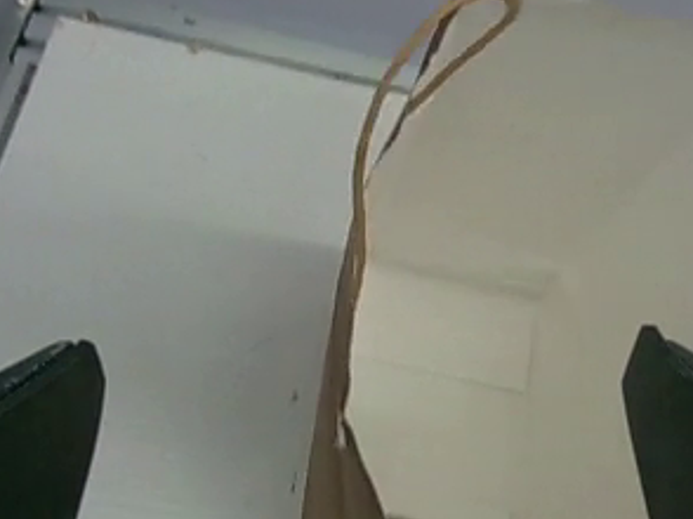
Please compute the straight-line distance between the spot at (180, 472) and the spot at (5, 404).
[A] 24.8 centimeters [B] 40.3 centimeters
B
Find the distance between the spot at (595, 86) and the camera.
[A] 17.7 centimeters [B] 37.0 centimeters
B
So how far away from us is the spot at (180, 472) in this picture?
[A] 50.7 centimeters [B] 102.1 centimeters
A
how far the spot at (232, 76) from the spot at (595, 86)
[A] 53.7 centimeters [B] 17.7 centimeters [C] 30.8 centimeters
C
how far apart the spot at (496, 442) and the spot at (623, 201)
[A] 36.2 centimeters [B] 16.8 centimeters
B
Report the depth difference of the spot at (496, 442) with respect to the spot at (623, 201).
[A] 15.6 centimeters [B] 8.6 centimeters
B
